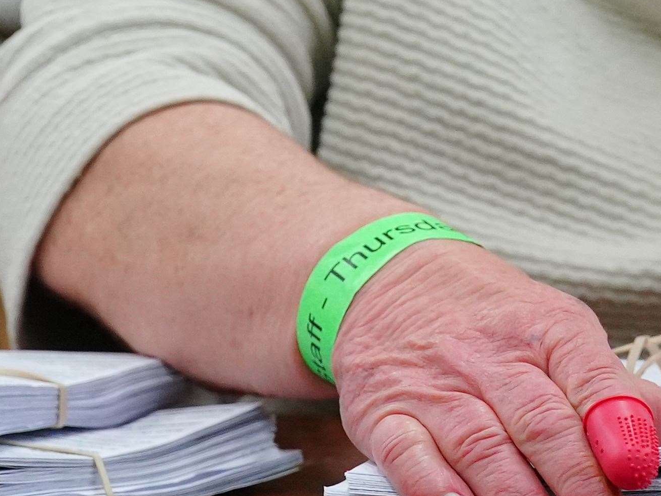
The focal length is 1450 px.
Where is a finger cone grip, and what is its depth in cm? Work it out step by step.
Location: (624, 440)
Edge pixels: (608, 397), (640, 488)
Apparent span = √((640 − 608)² + (488 − 397)²) = 96 px
Real span ≈ 3.0 cm
Distance from the camera = focal length × real span ÷ apparent span = 1450 × 3.0 ÷ 96 = 45.3 cm
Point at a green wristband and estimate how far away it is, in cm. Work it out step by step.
Location: (352, 278)
Edge pixels: (298, 342), (416, 213)
Apparent span = √((416 − 298)² + (342 − 213)²) = 175 px
Real span ≈ 6.7 cm
Distance from the camera = focal length × real span ÷ apparent span = 1450 × 6.7 ÷ 175 = 55.5 cm
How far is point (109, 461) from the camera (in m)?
0.561
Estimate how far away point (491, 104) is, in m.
0.723
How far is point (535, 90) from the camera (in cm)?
73.8
